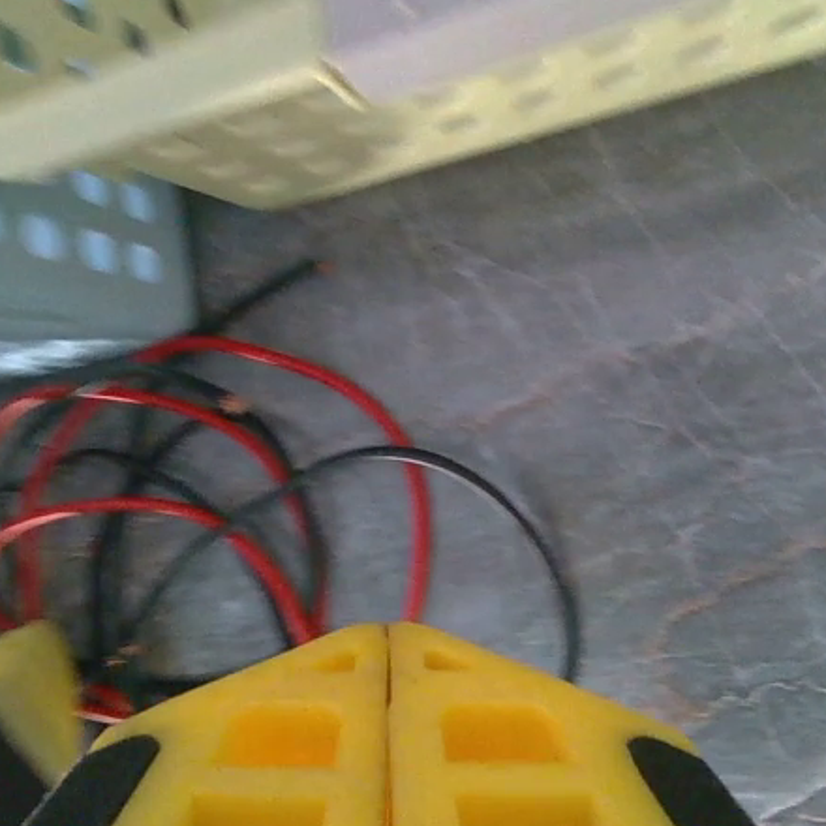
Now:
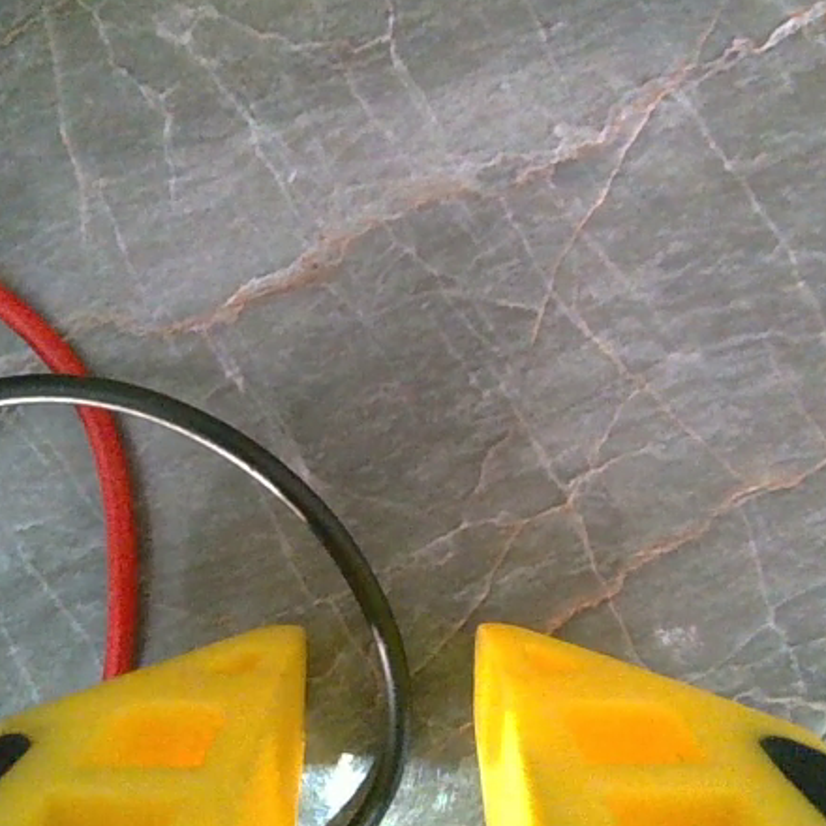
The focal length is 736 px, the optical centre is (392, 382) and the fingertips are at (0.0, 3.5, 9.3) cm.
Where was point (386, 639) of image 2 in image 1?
[565, 612]
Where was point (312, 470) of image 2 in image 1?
[529, 509]
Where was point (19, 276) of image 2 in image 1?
[379, 394]
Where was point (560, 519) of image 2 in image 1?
[676, 552]
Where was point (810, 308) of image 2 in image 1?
out of view
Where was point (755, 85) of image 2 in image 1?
[803, 302]
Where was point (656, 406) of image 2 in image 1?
[738, 488]
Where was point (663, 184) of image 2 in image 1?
[743, 358]
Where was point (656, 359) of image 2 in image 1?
[738, 460]
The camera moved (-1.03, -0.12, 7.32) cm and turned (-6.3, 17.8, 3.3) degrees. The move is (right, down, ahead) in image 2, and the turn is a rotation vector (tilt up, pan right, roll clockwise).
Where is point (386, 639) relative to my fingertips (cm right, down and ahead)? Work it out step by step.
In image 1: (565, 612)
Lens distortion: small
With the camera's turn undone = (565, 612) rotated by (6.3, -17.8, -3.3) degrees = (342, 517)
Parallax in y = 517 - 639 = -122 px
Pixels from centre = 517 - 382 = 135 px
Depth = (focal length · move down - pixels from centre · move ahead) / parallax = (736 · (-0.12) - 135 · 7.32) / (-122) = (-88.32 - 988.2) / (-122) = -1076.52 / (-122) = 8.8 cm
Right of the camera = (x - centre x) · depth / focal length = (386 - 392) · 8.8 / 736 = -0.1 cm
Down from the camera = (y - centre y) · depth / focal length = (639 - 382) · 8.8 / 736 = 3.1 cm
From the fingertips = (right, down, depth) - fingertips = (-0.1, 3.1, 8.8) - (0.0, 3.5, 9.3) = (-0.1, -0.4, -0.5) cm
If I closed now, would that point be between the fingertips? yes
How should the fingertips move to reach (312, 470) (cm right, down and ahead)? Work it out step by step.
In image 1: (529, 509)
Lens distortion: small
With the camera's turn undone = (529, 509) rotated by (6.3, -17.8, -3.3) degrees = (303, 424)
Parallax in y = 424 - 470 = -46 px
Pixels from centre = 424 - 382 = 42 px
Depth = (focal length · move down - pixels from centre · move ahead) / parallax = (736 · (-0.12) - 42 · 7.32) / (-46) = (-88.32 - 307.44) / (-46) = -395.76 / (-46) = 8.6 cm
Right of the camera = (x - centre x) · depth / focal length = (312 - 392) · 8.6 / 736 = -0.9 cm
Down from the camera = (y - centre y) · depth / focal length = (470 - 382) · 8.6 / 736 = 1.0 cm
From the fingertips = (right, down, depth) - fingertips = (-0.9, 1.0, 8.6) - (0.0, 3.5, 9.3) = (-0.9, -2.5, -0.7) cm
If I closed now, would that point be between the fingertips? no
